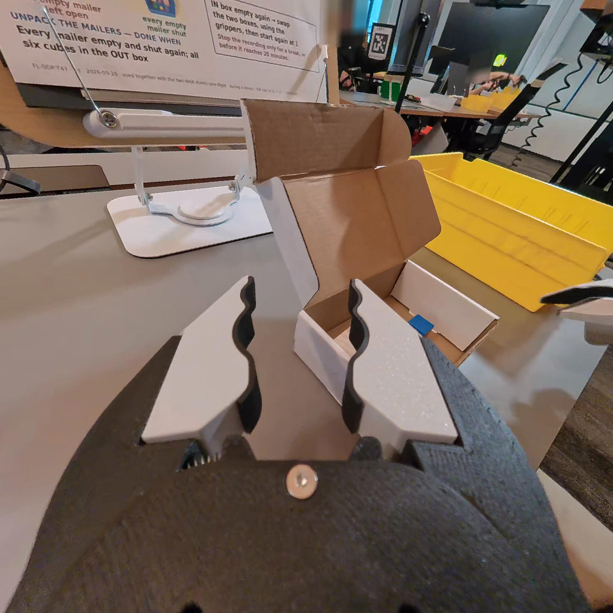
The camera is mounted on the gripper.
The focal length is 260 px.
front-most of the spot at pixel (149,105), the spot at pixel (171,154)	spot at pixel (149,105)
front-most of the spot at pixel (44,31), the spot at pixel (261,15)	spot at pixel (44,31)
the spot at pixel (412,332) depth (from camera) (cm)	9.4
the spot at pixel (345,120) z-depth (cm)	22.1
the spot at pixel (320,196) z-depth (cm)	22.7
